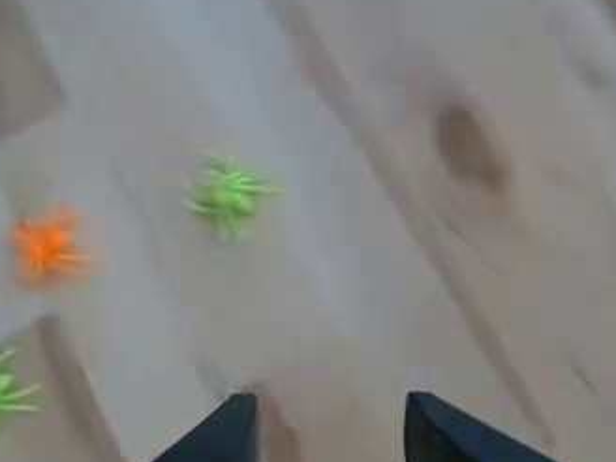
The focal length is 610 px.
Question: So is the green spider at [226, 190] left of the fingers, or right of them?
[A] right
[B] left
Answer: B

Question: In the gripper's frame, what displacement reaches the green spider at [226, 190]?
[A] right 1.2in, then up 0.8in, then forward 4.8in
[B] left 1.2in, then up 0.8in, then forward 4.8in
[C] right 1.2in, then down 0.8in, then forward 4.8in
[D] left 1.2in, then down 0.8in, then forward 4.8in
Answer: B

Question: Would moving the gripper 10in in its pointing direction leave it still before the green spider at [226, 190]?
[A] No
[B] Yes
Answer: A

